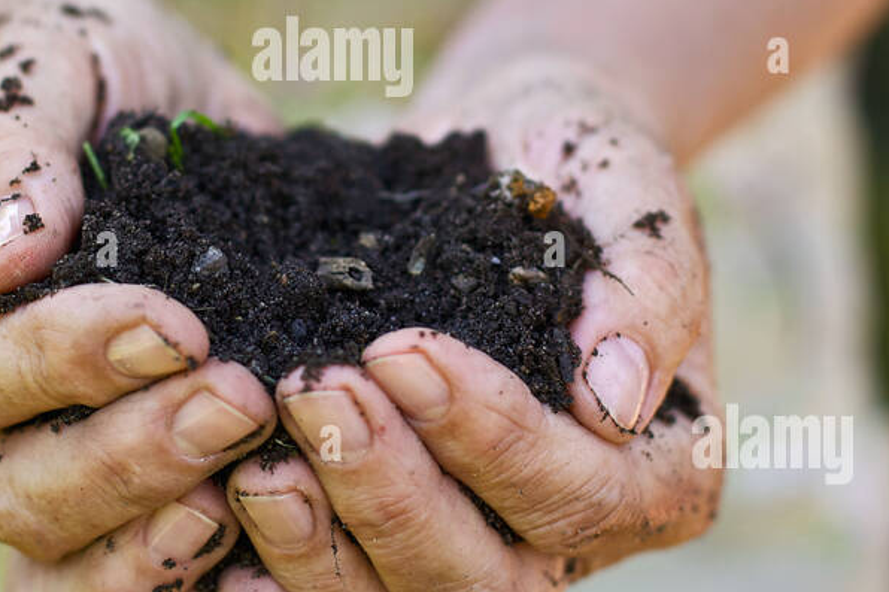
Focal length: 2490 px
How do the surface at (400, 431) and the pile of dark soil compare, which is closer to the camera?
The surface at (400, 431)
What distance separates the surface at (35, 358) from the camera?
43.1 cm
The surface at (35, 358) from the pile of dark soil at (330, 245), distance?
8.8 cm
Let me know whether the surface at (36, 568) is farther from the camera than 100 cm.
No
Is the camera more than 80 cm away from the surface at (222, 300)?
No
